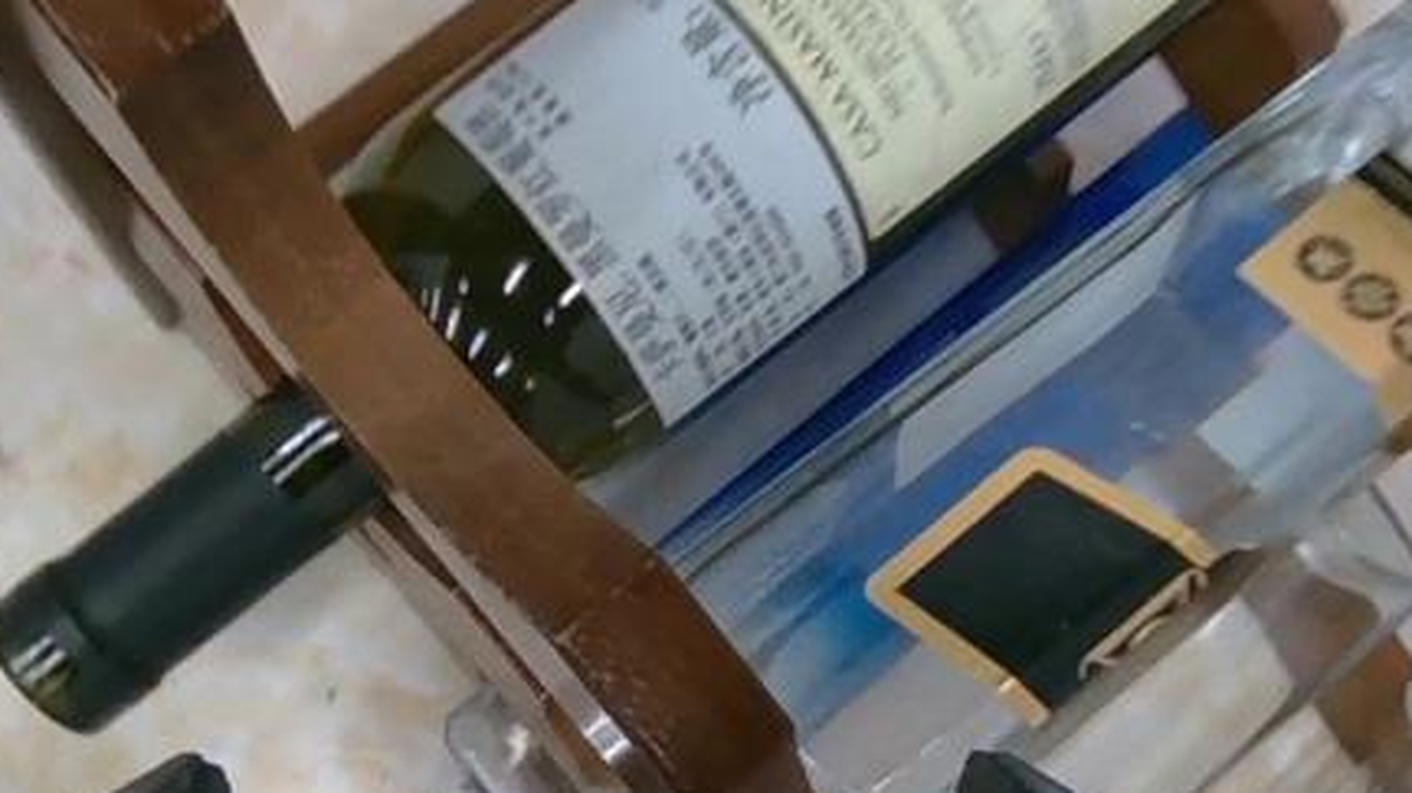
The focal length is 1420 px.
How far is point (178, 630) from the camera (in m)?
0.246
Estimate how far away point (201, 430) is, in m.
0.389
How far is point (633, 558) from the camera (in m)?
0.153
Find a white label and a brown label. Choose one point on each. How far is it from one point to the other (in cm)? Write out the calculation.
White label: pixel (637, 126), depth ≈ 22.2 cm
Brown label: pixel (1371, 283), depth ≈ 24.4 cm
Difference in the image plane ≈ 12.9 cm
Depth difference = 24.4 - 22.2 = 2.2 cm
Distance = √(difference in the image plane² + depth difference²) = √(12.9² + 2.2²) = 13.1 cm
